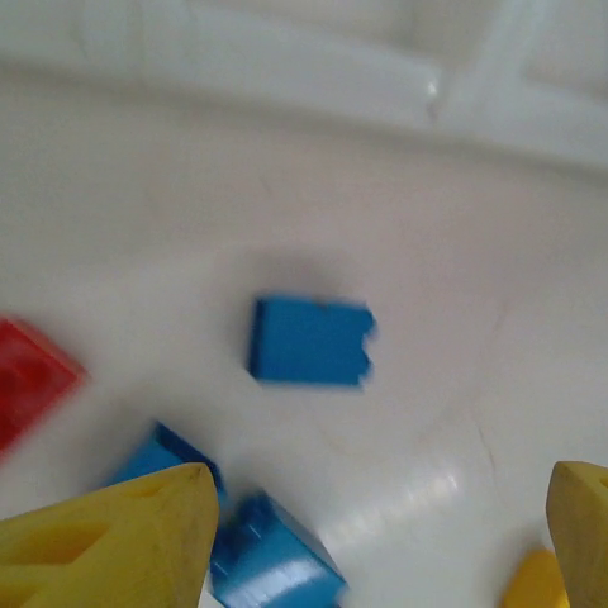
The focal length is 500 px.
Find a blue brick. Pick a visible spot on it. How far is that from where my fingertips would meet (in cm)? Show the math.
Where the fingertips would meet: at (381, 488), depth ~ 9.4 cm
Blue brick: at (310, 340), depth ~ 17.7 cm
Ahead = object depth - fingertip depth = 17.7 - 9.4 = 8.3 cm
Right of the fingertips ~ -2.4 cm
Down from the fingertips ~ -2.2 cm
Distance = sqrt(ahead**2 + right**2 + down**2) = sqrt(8.3**2 + (-2.4)**2 + (-2.2)**2) = 8.9 cm
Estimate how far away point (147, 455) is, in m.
0.158
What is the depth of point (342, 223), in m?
0.215
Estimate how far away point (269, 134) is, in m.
0.203
